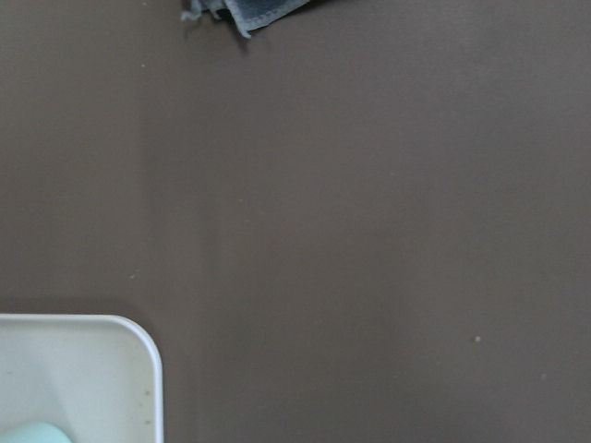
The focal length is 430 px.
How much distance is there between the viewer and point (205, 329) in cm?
26.1

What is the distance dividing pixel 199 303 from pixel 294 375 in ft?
0.233

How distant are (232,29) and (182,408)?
0.233 meters

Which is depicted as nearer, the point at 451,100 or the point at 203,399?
the point at 451,100

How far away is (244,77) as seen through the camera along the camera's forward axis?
0.254 metres

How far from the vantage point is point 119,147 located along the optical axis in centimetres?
26.9

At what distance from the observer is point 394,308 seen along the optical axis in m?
0.242

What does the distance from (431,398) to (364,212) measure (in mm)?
110

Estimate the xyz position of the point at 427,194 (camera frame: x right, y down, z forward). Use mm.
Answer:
(73, -14, 238)

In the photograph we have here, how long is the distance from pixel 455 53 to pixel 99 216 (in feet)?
0.768

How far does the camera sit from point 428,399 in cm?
23.9

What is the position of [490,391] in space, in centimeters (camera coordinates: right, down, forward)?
(10.6, 9.4, 23.3)

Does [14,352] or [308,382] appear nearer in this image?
[308,382]

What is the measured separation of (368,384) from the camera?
24.4 centimetres

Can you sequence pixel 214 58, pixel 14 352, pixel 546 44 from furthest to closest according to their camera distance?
pixel 14 352, pixel 214 58, pixel 546 44

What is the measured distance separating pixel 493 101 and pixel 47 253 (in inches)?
11.28

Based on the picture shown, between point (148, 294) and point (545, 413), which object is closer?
point (545, 413)

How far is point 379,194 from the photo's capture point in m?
0.242

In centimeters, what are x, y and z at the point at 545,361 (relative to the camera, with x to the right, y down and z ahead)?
(13.3, 7.6, 22.8)

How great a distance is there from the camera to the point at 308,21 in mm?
248

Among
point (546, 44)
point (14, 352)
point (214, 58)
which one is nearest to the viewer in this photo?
point (546, 44)

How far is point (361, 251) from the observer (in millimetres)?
244

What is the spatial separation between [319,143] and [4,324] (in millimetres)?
240
